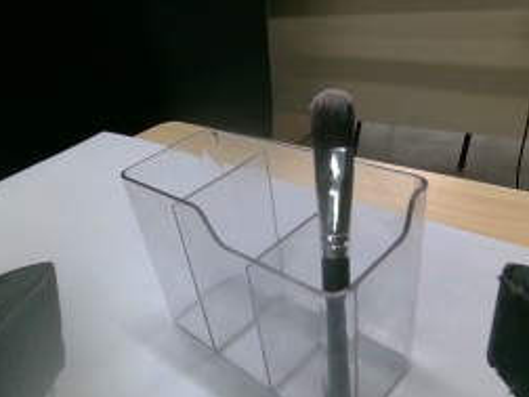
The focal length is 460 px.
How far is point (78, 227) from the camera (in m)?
0.40
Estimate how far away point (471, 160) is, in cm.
167.9
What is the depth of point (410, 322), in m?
0.20
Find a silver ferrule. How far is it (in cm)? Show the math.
Pixel: (332, 158)
Edges: (334, 148), (334, 257)
Apparent size = 257 - 148 = 109 px
Actual size ~ 4.5 cm
Depth = focal length * actual size / apparent size = 460 * 4.5 / 109 = 19.0 cm
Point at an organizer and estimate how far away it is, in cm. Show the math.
Pixel: (221, 192)
Edges: (152, 256), (413, 311)
Apparent size = sqrt((413 - 152)**2 + (311 - 256)**2) = 267 px
Actual size ~ 12.9 cm
Depth = focal length * actual size / apparent size = 460 * 12.9 / 267 = 22.2 cm
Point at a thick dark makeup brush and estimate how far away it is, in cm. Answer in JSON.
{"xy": [332, 114], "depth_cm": 18.4}
